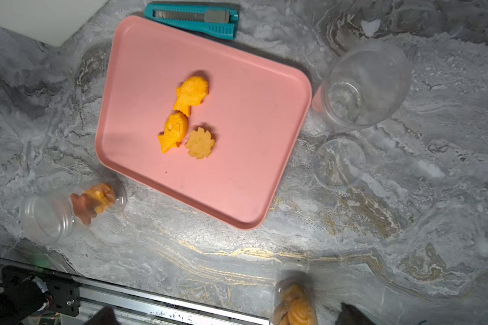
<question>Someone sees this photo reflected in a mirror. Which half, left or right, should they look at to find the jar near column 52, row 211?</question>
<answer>right</answer>
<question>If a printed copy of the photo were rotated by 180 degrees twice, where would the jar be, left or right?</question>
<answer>left</answer>
